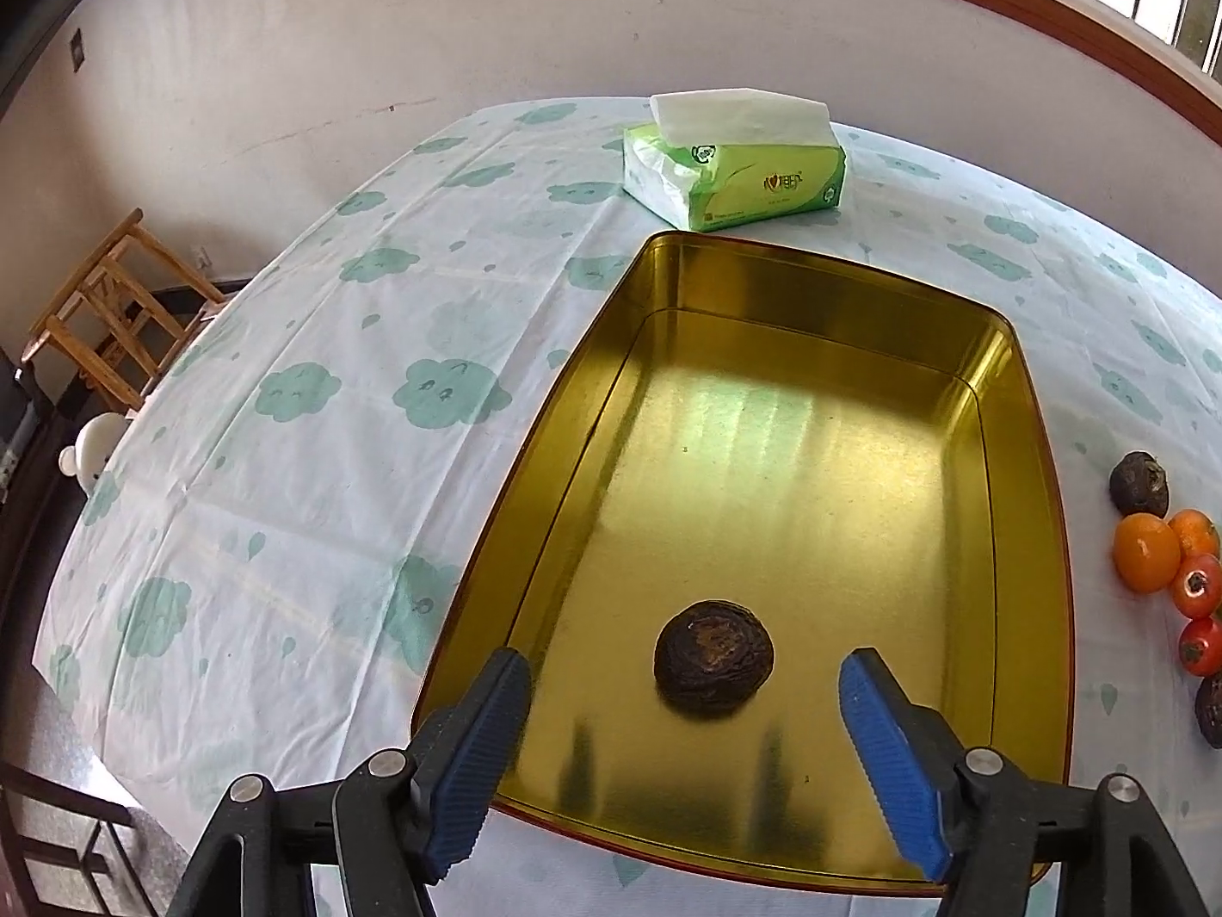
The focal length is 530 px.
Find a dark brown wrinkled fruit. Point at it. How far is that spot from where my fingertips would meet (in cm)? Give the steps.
Where the fingertips would meet: at (683, 655), depth ~ 13.1 cm
Dark brown wrinkled fruit: at (714, 653), depth ~ 15.3 cm
Ahead = object depth - fingertip depth = 15.3 - 13.1 = 2.2 cm
Right of the fingertips ~ 0.9 cm
Down from the fingertips ~ 0.5 cm
Total distance = sqrt(ahead**2 + right**2 + down**2) = sqrt(2.2**2 + 0.9**2 + 0.5**2) = 2.4 cm
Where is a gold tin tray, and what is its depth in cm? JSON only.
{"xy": [815, 443], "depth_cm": 22.2}
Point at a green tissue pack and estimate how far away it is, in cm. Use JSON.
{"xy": [738, 155], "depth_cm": 27.3}
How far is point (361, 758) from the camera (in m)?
0.148
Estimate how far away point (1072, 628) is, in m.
0.127
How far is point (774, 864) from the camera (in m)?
0.139
